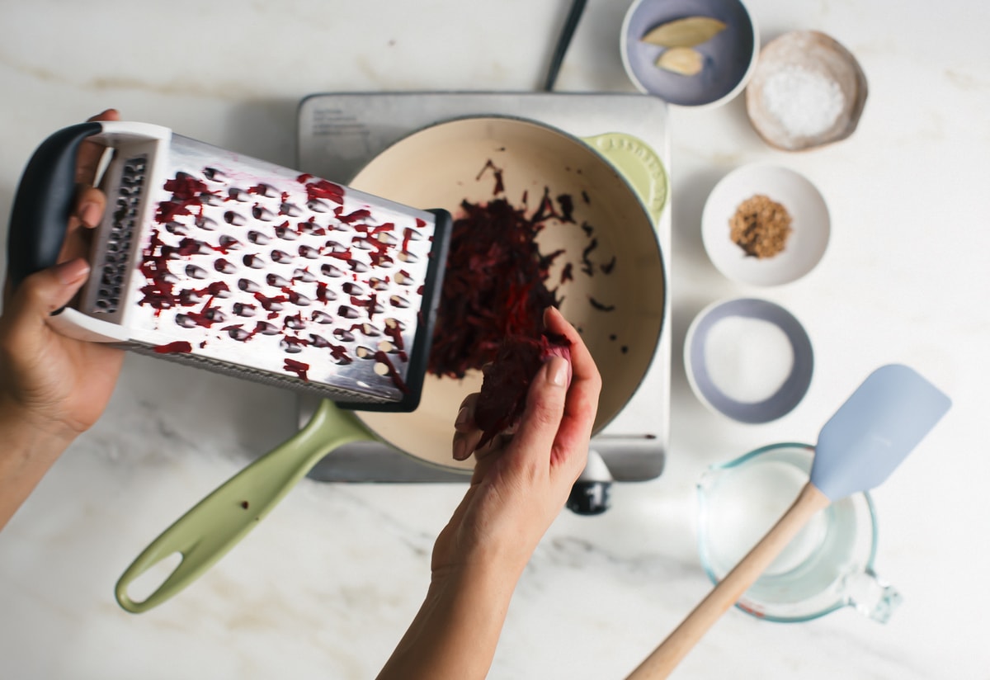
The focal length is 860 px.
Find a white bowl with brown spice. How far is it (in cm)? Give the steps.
Position in the image: (766, 224)
Endpoints: (701, 223), (830, 228)
Size in the image = √((830 - 701)² + (228 - 223)²) = 129 px
Real size ≈ 9.1 cm
Depth = focal length · real size / size in the image = 860 · 9.1 / 129 = 60.7 cm
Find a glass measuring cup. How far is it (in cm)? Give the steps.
Position in the image: (807, 556)
Endpoints: (706, 473), (890, 614)
Size in the image = √((890 - 706)² + (614 - 473)²) = 232 px
Real size ≈ 16.4 cm
Depth = focal length · real size / size in the image = 860 · 16.4 / 232 = 60.8 cm
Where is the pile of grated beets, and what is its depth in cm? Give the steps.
Position in the image: (493, 283)
Endpoints: (451, 376), (544, 194)
Size in the image = √((544 - 451)² + (376 - 194)²) = 204 px
Real size ≈ 13.1 cm
Depth = focal length · real size / size in the image = 860 · 13.1 / 204 = 55.2 cm
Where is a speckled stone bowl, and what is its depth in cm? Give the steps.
Position in the image: (805, 91)
Endpoints: (761, 137), (847, 49)
Size in the image = √((847 - 761)² + (137 - 49)²) = 123 px
Real size ≈ 8.9 cm
Depth = focal length · real size / size in the image = 860 · 8.9 / 123 = 62.2 cm
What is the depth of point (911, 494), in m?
0.617
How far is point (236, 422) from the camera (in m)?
0.596
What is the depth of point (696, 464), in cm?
60.7
